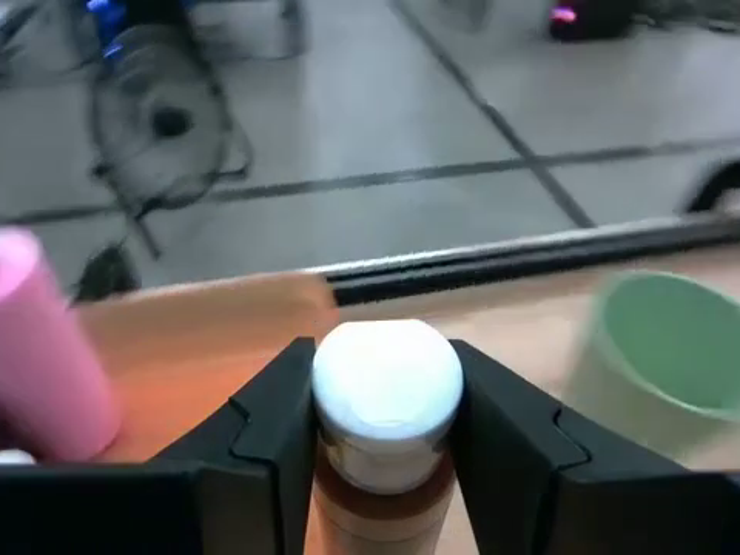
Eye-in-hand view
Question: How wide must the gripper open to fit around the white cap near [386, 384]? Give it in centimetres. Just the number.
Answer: 2.4

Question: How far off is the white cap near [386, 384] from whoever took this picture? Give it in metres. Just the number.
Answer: 0.087

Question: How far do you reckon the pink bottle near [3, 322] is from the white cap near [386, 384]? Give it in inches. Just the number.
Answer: 7.1

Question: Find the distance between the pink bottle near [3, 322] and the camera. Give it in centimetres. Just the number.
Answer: 20.0

